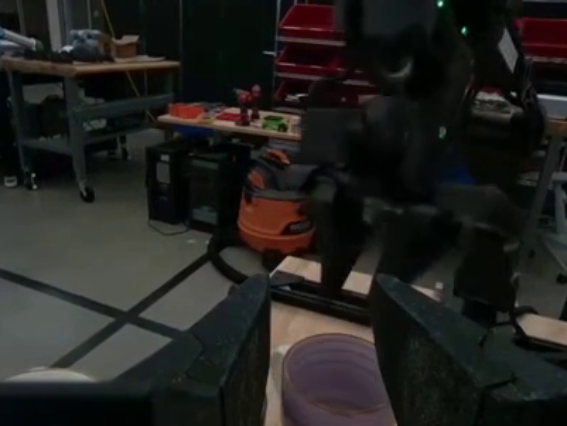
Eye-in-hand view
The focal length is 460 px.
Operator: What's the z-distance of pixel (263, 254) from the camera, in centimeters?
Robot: The distance between the lens and pixel (263, 254) is 306.8 cm.
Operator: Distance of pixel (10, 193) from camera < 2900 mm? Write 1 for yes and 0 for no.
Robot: 0
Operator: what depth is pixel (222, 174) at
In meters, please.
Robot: From the lens, pixel (222, 174) is about 3.267 m away.
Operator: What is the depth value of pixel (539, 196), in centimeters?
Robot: The camera sees pixel (539, 196) at a depth of 286.7 cm.
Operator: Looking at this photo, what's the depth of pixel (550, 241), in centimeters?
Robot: The z-distance from the camera to pixel (550, 241) is 341.6 cm.
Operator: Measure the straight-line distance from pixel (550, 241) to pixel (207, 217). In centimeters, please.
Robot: distance from pixel (550, 241) to pixel (207, 217) is roughly 260.1 cm
